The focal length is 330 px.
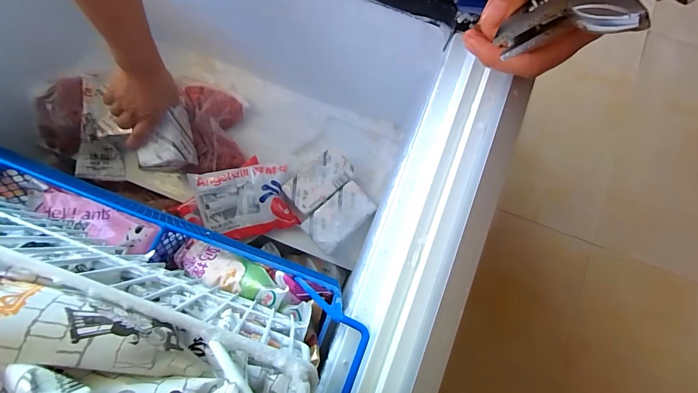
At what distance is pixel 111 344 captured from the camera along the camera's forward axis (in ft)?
0.539

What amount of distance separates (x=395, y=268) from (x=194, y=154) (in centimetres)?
46.4

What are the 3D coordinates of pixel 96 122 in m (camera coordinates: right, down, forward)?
(-0.457, -0.134, 0.595)

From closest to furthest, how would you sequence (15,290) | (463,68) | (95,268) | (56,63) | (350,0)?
(15,290), (95,268), (463,68), (350,0), (56,63)

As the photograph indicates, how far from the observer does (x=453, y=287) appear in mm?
216

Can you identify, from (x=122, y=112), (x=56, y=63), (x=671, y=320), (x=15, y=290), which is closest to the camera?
(x=15, y=290)

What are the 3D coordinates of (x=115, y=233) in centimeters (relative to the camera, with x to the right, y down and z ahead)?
(-27.2, 4.3, 38.4)

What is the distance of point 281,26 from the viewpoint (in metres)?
0.466

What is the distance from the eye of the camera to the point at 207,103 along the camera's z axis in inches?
23.59

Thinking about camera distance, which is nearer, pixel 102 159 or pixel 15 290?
pixel 15 290

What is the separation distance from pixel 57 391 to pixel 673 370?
2.066m

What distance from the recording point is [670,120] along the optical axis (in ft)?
5.186

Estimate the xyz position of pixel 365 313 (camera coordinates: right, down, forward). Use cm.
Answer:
(1.3, 9.6, 26.8)

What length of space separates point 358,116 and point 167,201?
40.0 centimetres

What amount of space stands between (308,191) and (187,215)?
22.6 centimetres

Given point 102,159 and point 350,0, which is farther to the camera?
point 102,159

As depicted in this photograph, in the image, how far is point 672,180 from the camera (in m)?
1.546

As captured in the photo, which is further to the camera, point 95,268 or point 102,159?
point 102,159

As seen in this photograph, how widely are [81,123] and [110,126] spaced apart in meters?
0.054

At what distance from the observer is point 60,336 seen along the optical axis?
6.11 inches

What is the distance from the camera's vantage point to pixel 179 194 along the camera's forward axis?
0.627 m

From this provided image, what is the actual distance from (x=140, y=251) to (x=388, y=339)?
30.4cm

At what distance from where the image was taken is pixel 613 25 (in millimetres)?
142
